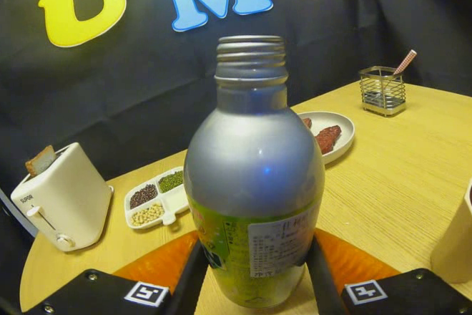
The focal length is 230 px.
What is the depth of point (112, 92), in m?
0.51
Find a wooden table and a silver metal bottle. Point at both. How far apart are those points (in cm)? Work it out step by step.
Wooden table: pixel (407, 158), depth: about 27.7 cm
Silver metal bottle: pixel (252, 158), depth: about 8.2 cm
Offset in the image plane: about 21.1 cm
Depth offset = 27.7 - 8.2 = 19.5 cm
Total distance = sqrt(offset in the image plane^2 + depth offset^2) = sqrt(21.1^2 + 19.5^2) = 28.7 cm
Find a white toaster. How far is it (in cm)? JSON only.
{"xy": [64, 205], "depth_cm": 22.7}
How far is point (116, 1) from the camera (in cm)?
44.7
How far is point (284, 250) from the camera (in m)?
0.10
